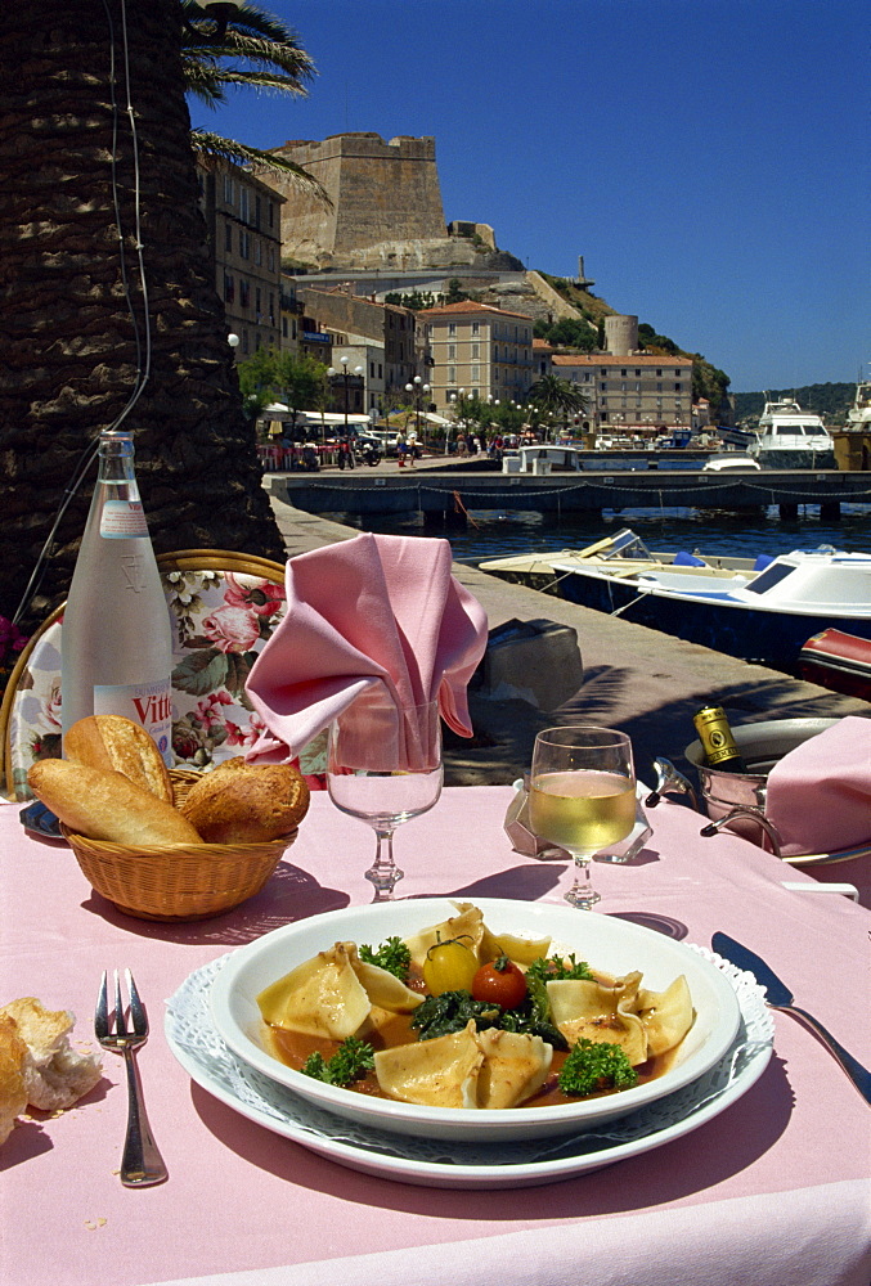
Tell me which of the lace doily and the glass water bottle is more distant from the lens. Answer: The glass water bottle
Which is nearer in depth, the pink cloth napkin at x=367, y=639 or point x=243, y=1060? Answer: Point x=243, y=1060
Which one is closer to the lens, point x=580, y=934 or point x=780, y=808, in this image? Answer: Point x=580, y=934
Tell me how far into the scene point x=595, y=743 sits, measured from the camera. [mm] Answer: 1082 mm
If I drew a straight line from the lace doily at x=423, y=1150 to the pink cloth napkin at x=367, y=639, how long would it be? [mm] Answer: 396 mm
How far is point x=580, y=934 from the glass water bottle at x=117, y=608? [mm] Answer: 459 mm
